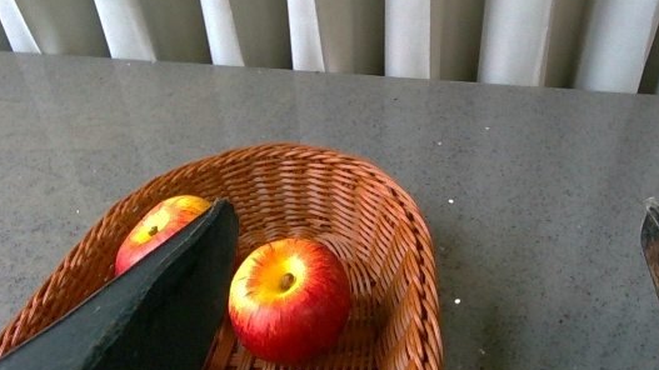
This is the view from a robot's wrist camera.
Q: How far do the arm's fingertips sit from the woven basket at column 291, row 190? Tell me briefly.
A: The gap is 329 mm.
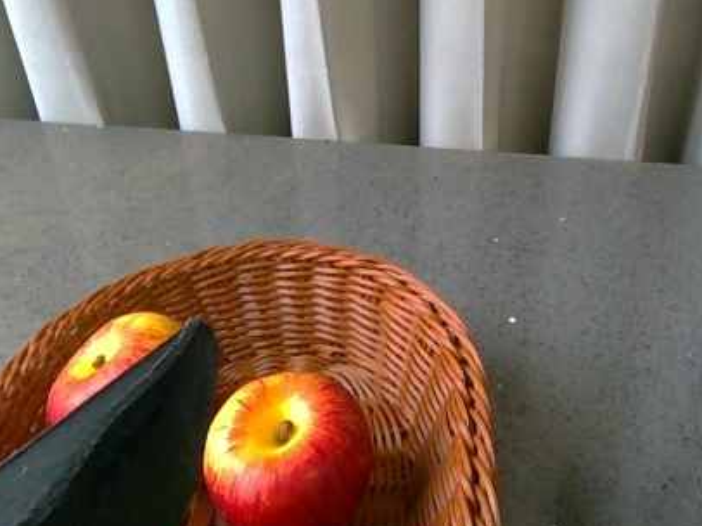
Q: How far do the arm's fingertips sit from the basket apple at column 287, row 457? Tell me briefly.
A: The gap is 203 mm.
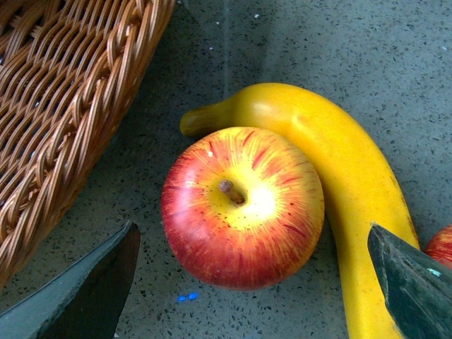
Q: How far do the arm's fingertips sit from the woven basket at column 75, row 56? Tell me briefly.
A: The gap is 155 mm.
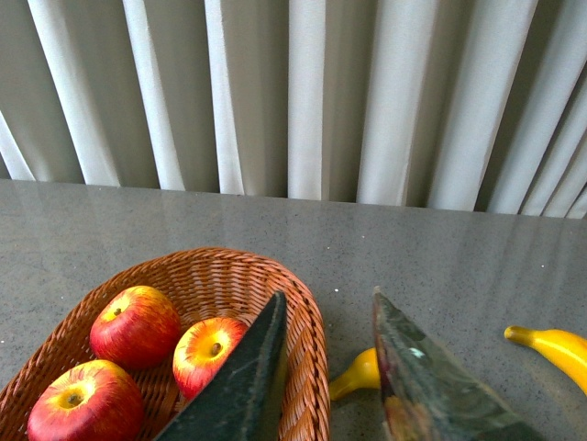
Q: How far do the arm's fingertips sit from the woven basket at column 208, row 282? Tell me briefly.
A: The gap is 334 mm.
